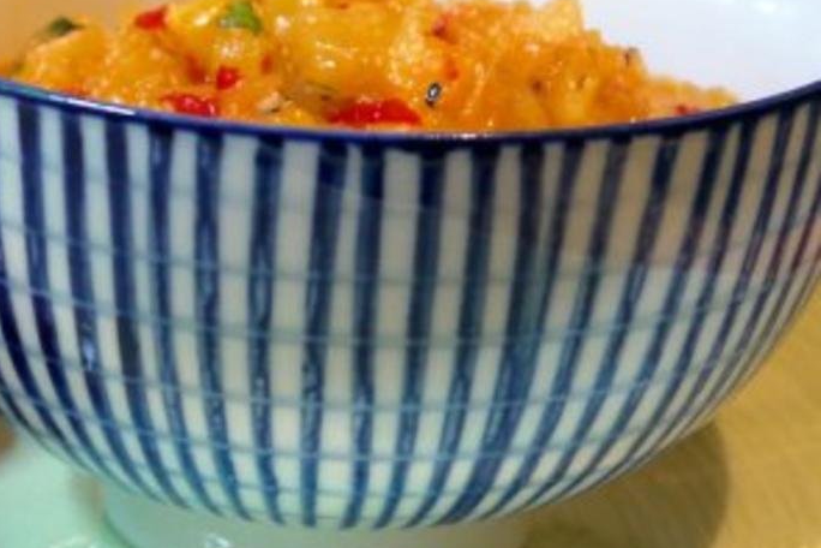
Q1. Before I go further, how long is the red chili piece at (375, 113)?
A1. 11 millimeters

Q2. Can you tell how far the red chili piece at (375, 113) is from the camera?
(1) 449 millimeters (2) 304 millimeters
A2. (1)

